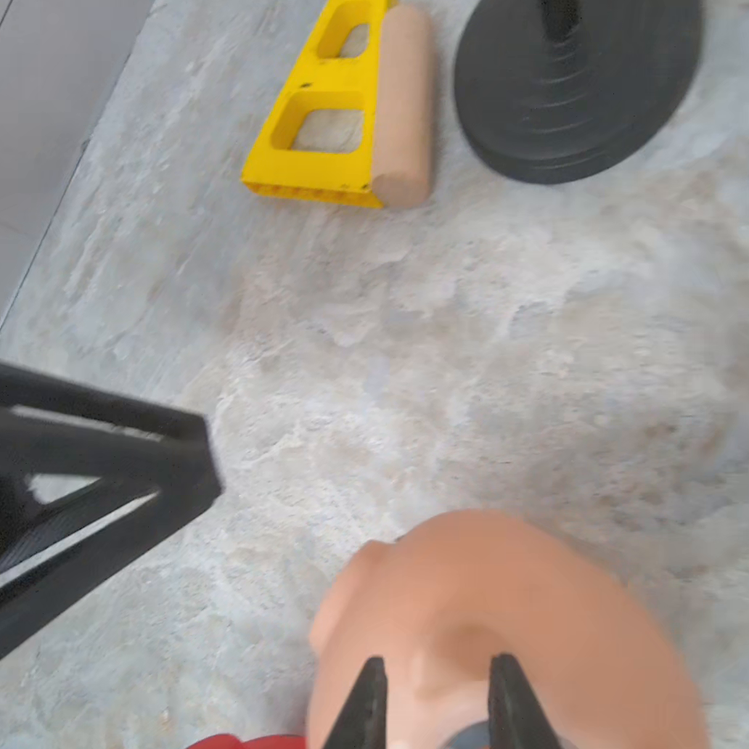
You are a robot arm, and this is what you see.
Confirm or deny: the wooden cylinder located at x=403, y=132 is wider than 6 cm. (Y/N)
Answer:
N
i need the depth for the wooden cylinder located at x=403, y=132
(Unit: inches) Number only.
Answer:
9.7
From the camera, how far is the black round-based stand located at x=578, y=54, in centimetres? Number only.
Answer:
22.6
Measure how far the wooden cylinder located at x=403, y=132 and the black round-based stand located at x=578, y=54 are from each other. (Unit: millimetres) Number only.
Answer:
88
